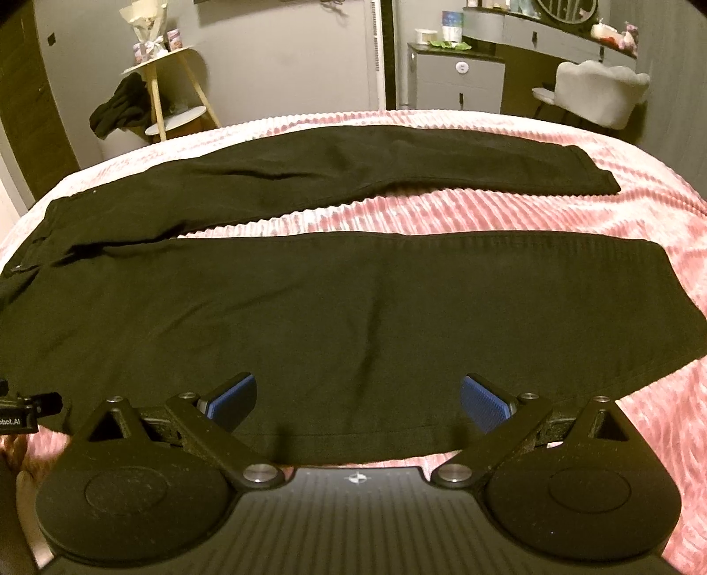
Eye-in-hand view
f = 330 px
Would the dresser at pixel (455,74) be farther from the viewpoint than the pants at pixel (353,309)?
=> Yes
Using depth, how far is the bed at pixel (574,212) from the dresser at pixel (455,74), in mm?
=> I get 1160 mm.
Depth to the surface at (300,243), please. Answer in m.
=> Roughly 0.301 m from the viewpoint.
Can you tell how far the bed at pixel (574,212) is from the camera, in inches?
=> It's roughly 12.7 in from the lens.
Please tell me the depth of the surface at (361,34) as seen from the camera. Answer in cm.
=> Its depth is about 131.6 cm.
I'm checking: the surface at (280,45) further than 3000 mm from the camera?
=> No
